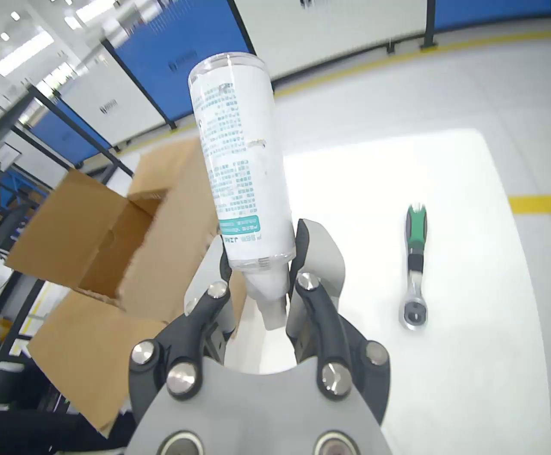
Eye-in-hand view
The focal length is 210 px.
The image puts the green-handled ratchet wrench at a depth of 11.6 inches.
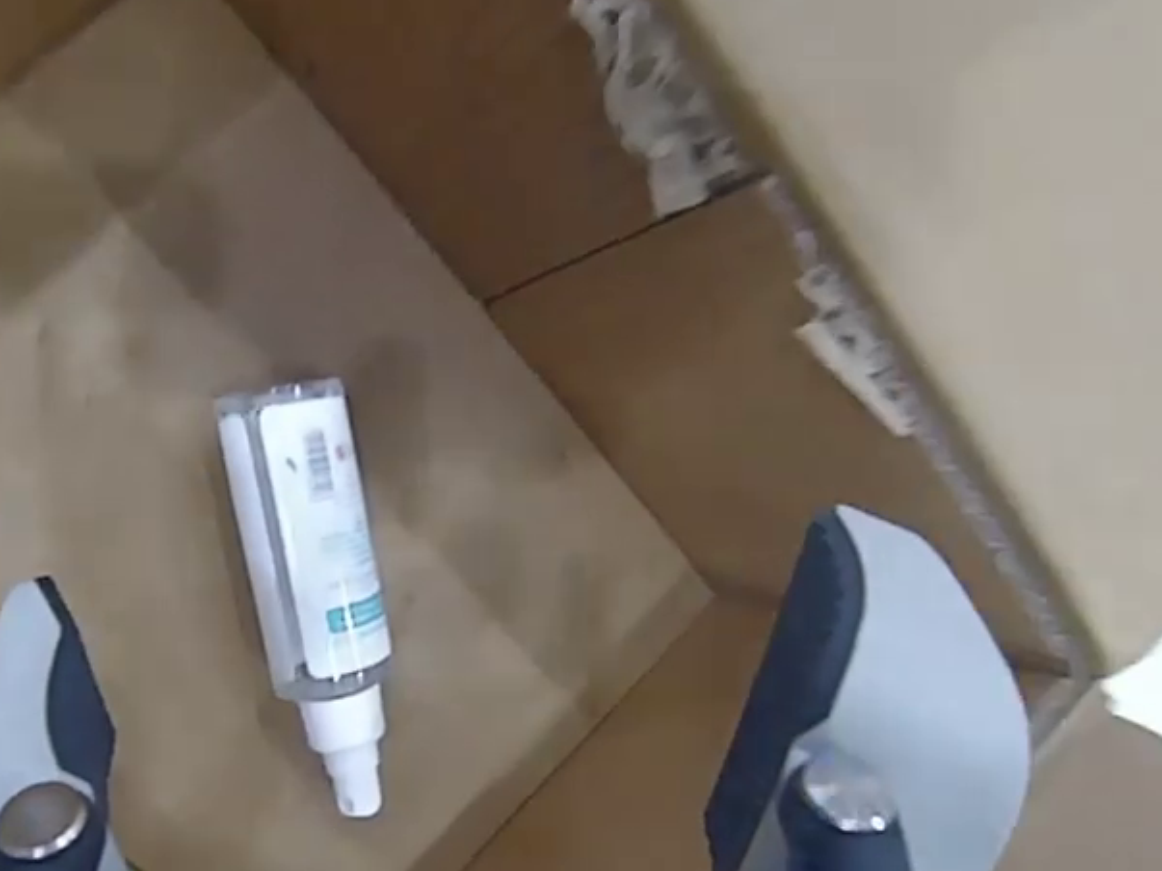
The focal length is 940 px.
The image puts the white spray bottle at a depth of 11.0 inches.
